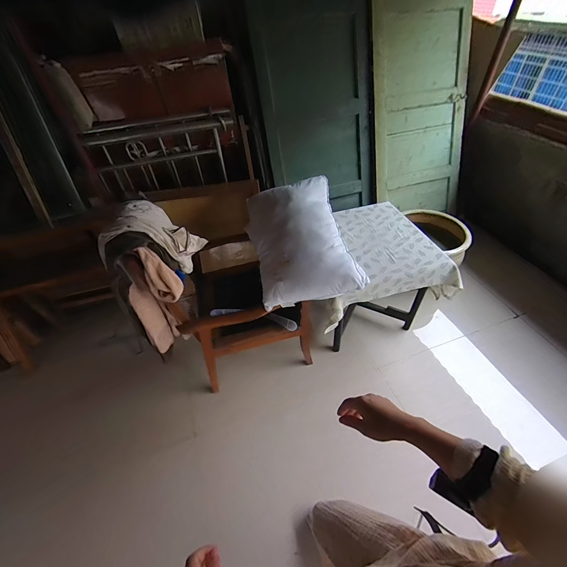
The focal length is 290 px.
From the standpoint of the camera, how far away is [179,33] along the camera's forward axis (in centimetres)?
136.2

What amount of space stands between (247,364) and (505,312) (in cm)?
169.2

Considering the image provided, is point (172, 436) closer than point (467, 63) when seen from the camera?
Yes

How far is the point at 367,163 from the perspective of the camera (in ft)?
6.711

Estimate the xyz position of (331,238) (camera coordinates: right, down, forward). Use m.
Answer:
(0.201, -0.184, 1.210)

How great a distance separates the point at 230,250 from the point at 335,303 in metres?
0.981

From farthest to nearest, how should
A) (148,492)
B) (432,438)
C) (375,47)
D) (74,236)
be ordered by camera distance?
(375,47), (74,236), (148,492), (432,438)

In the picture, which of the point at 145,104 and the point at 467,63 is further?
the point at 467,63

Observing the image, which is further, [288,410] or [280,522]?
[288,410]

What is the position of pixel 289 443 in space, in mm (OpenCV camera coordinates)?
(33, 791, 1427)

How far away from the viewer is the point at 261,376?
1673 mm

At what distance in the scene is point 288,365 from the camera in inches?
66.58

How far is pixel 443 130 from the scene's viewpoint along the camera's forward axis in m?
2.099

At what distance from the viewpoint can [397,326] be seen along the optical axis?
1.804m

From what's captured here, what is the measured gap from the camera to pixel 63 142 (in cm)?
142.2

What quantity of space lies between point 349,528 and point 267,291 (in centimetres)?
80.3

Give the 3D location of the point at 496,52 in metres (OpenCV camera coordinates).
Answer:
(1.421, -1.534, 1.935)

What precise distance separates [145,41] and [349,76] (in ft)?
3.785

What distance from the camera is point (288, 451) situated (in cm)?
140.3

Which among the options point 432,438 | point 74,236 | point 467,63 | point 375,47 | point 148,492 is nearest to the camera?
point 432,438

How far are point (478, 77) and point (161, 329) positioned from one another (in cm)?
259.9

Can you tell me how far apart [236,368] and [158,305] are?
78.7cm

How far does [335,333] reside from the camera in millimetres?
1612
